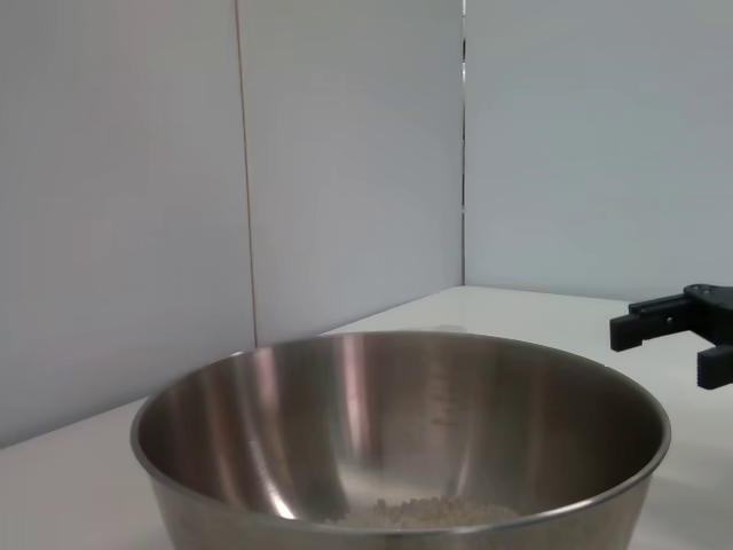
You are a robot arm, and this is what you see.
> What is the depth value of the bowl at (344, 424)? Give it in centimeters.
39.9
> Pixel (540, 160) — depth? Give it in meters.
0.881
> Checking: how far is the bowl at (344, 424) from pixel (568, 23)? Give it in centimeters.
63.0
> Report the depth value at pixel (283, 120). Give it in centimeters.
67.2
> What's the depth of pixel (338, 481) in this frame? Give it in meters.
0.390
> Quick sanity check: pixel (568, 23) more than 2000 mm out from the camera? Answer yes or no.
no
